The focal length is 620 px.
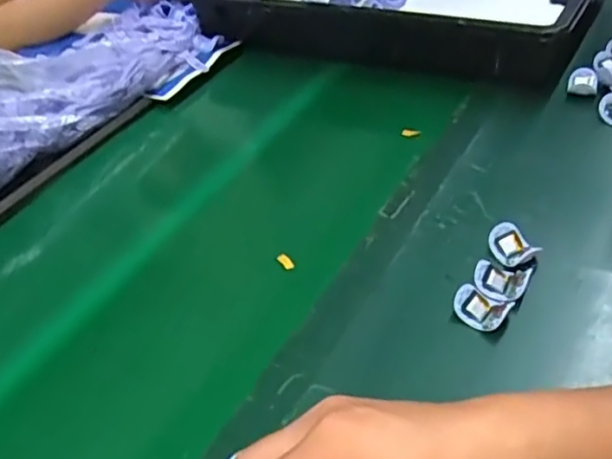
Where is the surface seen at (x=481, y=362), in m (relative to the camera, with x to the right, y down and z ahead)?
(0.132, 0.100, 0.462)

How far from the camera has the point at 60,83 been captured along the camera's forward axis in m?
0.844

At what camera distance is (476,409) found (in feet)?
1.014

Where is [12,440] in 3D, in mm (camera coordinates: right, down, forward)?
(-224, 161, 491)

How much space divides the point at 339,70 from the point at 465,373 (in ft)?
1.797

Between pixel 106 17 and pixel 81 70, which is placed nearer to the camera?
pixel 81 70

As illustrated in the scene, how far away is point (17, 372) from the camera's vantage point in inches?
27.21

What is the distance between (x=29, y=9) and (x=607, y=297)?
0.954 metres

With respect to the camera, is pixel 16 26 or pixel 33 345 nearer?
pixel 33 345

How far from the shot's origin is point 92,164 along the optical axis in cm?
81.9

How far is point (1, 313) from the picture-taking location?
71.1 centimetres

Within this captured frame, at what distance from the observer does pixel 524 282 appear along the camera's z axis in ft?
1.591

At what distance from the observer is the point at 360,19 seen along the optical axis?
30.17 inches

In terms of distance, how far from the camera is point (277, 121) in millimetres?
1075

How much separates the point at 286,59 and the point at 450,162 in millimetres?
380

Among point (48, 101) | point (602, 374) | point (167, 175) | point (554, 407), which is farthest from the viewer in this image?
point (167, 175)

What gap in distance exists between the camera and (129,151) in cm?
85.9

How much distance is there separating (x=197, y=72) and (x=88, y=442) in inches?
20.60

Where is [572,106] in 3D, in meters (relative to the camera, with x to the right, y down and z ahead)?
(0.294, -0.136, 0.674)

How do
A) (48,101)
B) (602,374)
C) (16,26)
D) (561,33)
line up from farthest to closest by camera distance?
(16,26), (48,101), (561,33), (602,374)

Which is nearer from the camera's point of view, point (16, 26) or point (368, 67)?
point (368, 67)

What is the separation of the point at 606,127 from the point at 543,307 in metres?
0.264

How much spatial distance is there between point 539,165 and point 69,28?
2.606 ft
